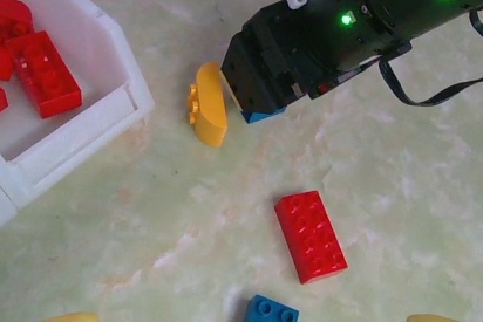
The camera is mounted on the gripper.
Should a gripper that must stay clear of the red lego at pixel (314,248) avoid moving right from the yellow lego at pixel (208,117), as seen by the camera?
yes

With pixel x growing to the right, is the x of the red lego at pixel (314,248) minus the x of the yellow lego at pixel (208,117) negative or positive?
positive

